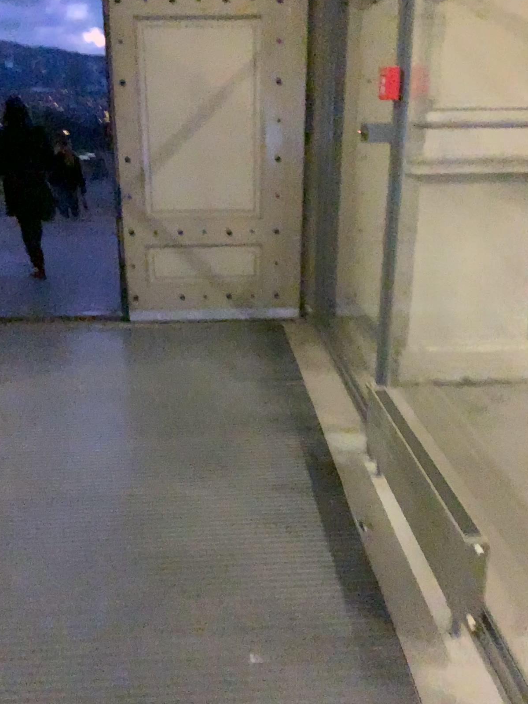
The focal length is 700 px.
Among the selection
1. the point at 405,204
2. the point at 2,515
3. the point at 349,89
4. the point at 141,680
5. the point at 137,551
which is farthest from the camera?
the point at 349,89

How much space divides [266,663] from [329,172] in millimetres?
3626

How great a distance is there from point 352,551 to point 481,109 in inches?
102

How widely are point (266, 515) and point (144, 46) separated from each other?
3.55 meters

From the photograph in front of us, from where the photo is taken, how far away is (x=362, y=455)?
3240mm

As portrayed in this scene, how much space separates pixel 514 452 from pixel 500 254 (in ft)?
4.33

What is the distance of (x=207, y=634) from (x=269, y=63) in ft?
13.2

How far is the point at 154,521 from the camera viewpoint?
8.96 ft

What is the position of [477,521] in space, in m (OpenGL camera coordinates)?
(0.82, -0.65, -2.72)

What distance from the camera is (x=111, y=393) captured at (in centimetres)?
389

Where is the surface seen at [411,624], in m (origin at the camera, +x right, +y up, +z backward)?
(0.46, -0.85, -2.23)

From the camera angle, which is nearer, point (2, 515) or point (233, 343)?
point (2, 515)

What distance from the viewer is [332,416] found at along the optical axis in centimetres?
361

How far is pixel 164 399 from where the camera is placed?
3812 mm

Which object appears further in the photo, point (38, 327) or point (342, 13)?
point (38, 327)

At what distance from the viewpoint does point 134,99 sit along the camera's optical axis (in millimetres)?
4931

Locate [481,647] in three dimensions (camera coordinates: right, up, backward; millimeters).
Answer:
(635, -864, -2083)

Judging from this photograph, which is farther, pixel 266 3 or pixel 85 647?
pixel 266 3

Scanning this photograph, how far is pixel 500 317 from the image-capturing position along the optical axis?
425 centimetres

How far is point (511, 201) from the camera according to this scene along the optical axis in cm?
402

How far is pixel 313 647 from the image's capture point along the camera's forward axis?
83.7 inches

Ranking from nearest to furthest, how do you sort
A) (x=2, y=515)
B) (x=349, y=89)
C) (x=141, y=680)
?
(x=141, y=680), (x=2, y=515), (x=349, y=89)

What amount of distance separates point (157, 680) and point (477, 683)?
2.98 feet
